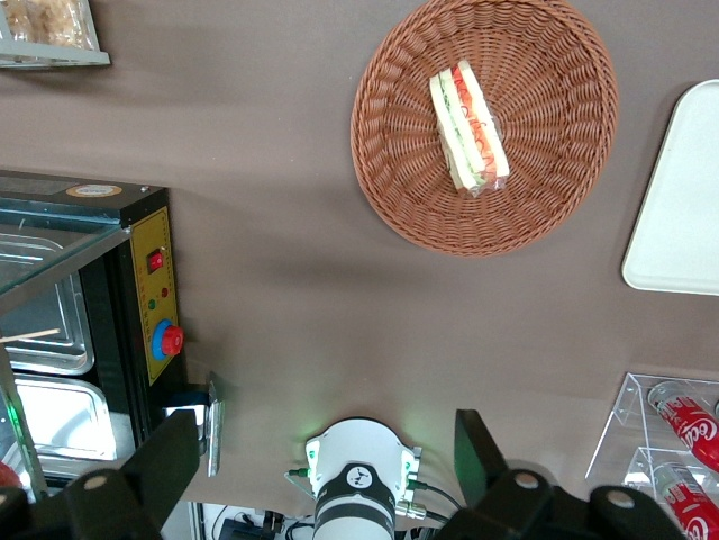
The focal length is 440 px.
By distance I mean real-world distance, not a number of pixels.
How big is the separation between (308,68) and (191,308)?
388mm

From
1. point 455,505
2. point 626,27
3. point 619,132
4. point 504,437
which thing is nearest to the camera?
point 626,27

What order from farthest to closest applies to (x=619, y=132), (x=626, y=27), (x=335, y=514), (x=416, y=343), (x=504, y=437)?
1. (x=504, y=437)
2. (x=416, y=343)
3. (x=335, y=514)
4. (x=619, y=132)
5. (x=626, y=27)

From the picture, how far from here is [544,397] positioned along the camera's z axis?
69.4cm

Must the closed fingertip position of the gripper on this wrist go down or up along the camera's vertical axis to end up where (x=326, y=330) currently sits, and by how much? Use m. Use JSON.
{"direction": "down", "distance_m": 0.031}

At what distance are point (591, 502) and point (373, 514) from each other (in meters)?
0.554

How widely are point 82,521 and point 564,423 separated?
29.94 inches

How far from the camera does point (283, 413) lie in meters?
0.741

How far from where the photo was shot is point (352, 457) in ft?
2.156

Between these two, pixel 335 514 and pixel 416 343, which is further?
pixel 416 343

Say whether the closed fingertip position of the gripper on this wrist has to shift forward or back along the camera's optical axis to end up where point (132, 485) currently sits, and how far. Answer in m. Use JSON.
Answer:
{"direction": "back", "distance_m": 0.053}

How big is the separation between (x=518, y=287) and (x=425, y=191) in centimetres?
19.7

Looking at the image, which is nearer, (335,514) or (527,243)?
(527,243)

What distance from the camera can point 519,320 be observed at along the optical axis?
25.21 inches

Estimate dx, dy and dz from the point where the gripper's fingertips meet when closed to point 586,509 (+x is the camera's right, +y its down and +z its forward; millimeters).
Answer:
(64, 1, -64)

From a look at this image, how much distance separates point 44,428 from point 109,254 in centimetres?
29.9

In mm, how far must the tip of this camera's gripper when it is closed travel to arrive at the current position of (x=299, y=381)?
569

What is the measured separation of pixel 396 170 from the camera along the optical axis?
0.551 m

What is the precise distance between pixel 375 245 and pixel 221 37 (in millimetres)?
318

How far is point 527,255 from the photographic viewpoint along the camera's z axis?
0.599 m

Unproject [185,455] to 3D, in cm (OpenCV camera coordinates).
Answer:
(-5.6, 5.7, 13.8)

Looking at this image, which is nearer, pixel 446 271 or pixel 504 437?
pixel 446 271

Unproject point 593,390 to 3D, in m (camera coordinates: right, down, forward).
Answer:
(0.364, 0.181, 0.683)

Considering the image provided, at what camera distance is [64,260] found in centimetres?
38.8

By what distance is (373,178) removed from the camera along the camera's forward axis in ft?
1.723

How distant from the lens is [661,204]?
1.833 ft

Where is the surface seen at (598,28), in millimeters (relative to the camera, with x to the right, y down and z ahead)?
(264, -277, 486)
